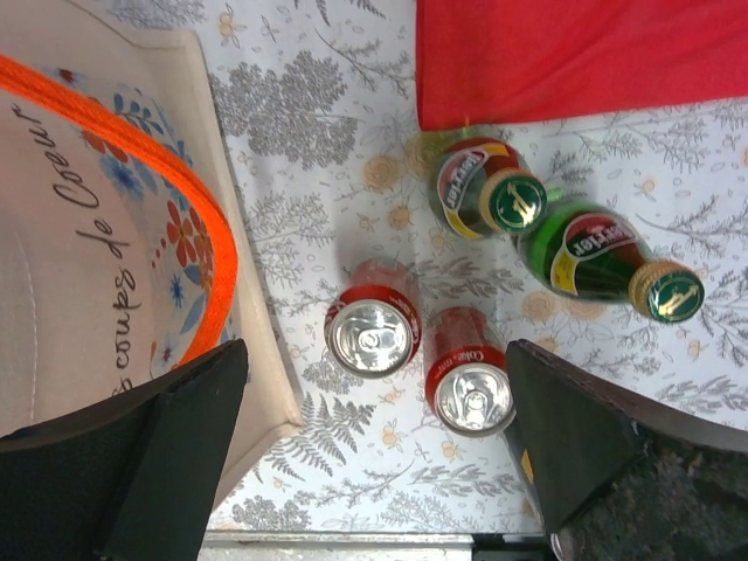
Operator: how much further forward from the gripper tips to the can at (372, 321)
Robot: around 8.7cm
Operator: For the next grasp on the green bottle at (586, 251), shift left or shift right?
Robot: right
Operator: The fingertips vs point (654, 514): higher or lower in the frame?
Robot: higher
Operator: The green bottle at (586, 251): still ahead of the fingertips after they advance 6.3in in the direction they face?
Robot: nope
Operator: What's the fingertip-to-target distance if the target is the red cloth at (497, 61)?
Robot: around 28.1cm
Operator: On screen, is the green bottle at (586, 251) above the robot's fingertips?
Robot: yep
